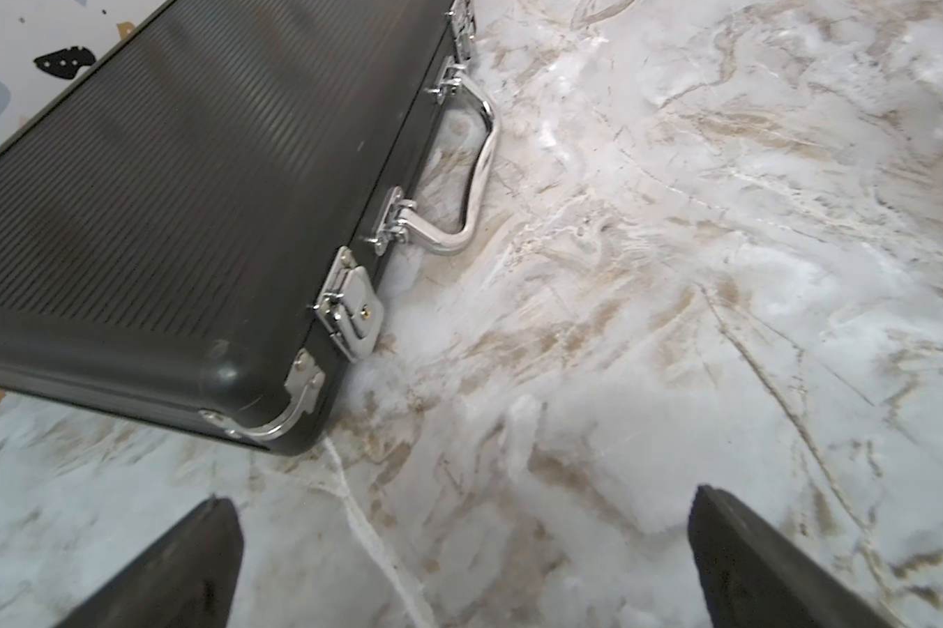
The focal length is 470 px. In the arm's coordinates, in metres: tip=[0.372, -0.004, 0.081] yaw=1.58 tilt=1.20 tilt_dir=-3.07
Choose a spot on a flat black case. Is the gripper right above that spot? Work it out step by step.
Flat black case: at (153, 192)
Spot straight below the gripper: (501, 583)
Error right in the picture ≈ -0.131 m
Error up in the picture ≈ 0.120 m
Picture right, in the arm's axes = (cos(yaw), sin(yaw)) = (cos(1.58), sin(1.58)) = (-0.009, 1.000)
Picture up, in the arm's axes = (-sin(yaw), cos(yaw)) = (-1.000, -0.009)
Move = error right × picture right + error up × picture up = -0.131 × (-0.009, 1.000) + 0.120 × (-1.000, -0.009) = (-0.119, -0.132) m
Target = tip + move = (0.372, -0.004) + (-0.119, -0.132) = (0.253, -0.136) m
Distance to move = √((-0.119)² + (-0.132)²) = 0.178 m
Lined up (within 0.02 m)? 0.178 ≥ 0.02, so no
